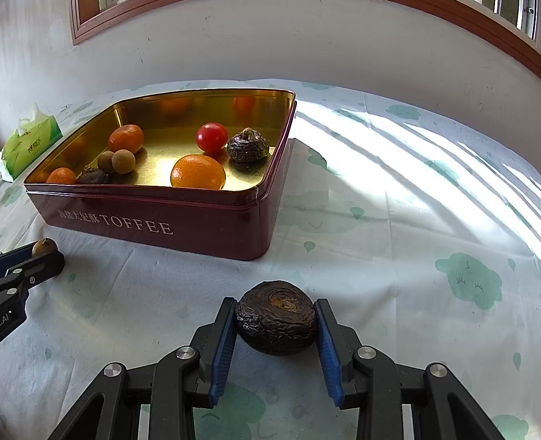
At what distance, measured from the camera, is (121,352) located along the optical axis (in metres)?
0.103

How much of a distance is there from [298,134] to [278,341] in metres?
0.228

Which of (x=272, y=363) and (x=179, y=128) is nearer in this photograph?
(x=272, y=363)

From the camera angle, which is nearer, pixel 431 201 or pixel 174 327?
pixel 174 327

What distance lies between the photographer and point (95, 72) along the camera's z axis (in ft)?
1.969

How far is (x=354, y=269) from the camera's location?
0.142 meters

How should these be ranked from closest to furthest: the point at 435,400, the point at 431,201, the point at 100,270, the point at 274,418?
the point at 435,400 < the point at 274,418 < the point at 100,270 < the point at 431,201

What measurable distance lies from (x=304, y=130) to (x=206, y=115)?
116 mm

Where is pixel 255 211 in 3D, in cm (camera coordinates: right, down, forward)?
(-0.7, -0.4, 12.5)

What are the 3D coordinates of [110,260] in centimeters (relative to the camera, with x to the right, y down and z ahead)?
(-11.2, 2.6, 14.6)

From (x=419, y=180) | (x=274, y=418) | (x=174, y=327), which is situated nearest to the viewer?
(x=274, y=418)

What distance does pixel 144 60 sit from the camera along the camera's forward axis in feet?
1.826

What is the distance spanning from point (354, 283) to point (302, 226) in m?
0.052

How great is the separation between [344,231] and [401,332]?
77mm

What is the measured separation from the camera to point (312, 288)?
13.4cm

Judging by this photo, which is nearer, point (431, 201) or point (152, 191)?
point (152, 191)

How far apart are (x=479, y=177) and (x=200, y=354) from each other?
352 mm

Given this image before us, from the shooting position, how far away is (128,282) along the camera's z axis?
5.31 inches

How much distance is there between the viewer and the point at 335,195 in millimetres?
191

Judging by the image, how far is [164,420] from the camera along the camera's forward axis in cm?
4.3

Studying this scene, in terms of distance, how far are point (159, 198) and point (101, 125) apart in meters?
0.224

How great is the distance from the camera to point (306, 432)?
0.261 feet

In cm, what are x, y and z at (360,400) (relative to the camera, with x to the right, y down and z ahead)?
(2.8, 5.5, 5.8)
